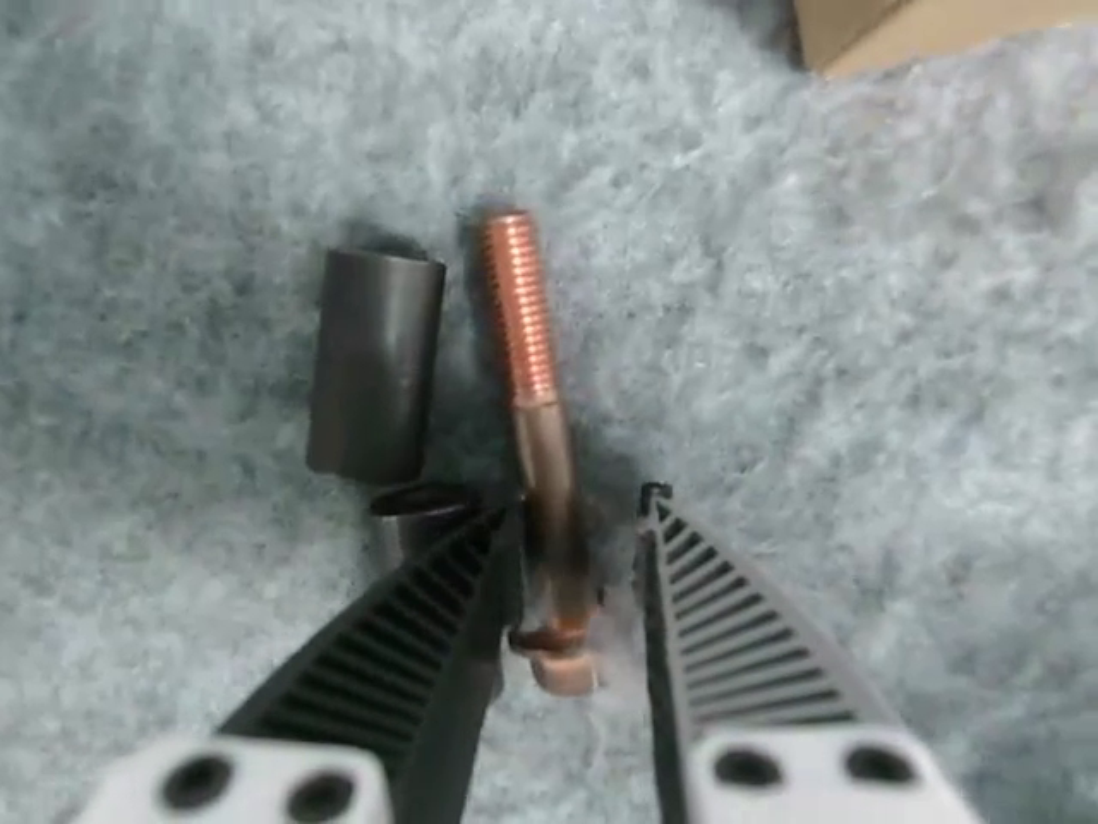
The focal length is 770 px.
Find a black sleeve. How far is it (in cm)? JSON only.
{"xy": [374, 361], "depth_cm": 11.4}
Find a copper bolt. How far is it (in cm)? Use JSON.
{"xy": [529, 368], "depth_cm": 11.9}
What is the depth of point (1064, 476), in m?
0.126
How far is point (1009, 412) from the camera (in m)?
0.125
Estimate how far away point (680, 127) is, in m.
0.121
